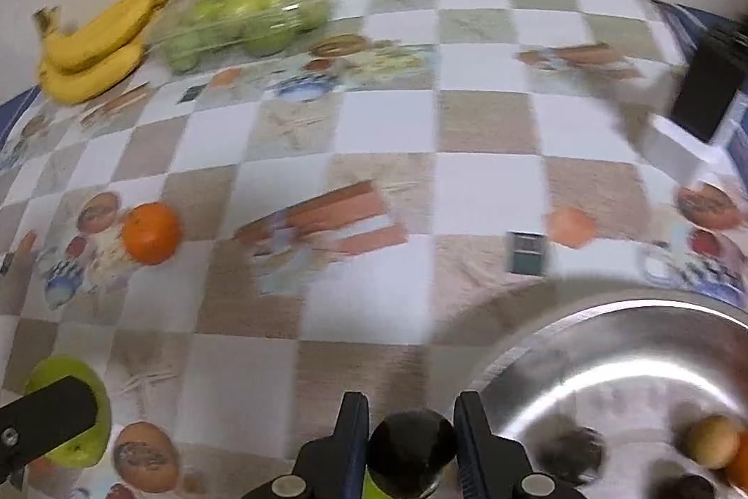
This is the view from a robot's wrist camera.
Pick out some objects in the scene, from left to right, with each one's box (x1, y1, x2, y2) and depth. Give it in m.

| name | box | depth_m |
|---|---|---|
| yellow banana | [38, 40, 144, 105] | 0.342 |
| brown round fruit | [113, 421, 179, 493] | 0.199 |
| orange fruit | [120, 202, 181, 265] | 0.225 |
| green fruit | [243, 11, 296, 57] | 0.303 |
| brown round fruit | [685, 414, 740, 469] | 0.154 |

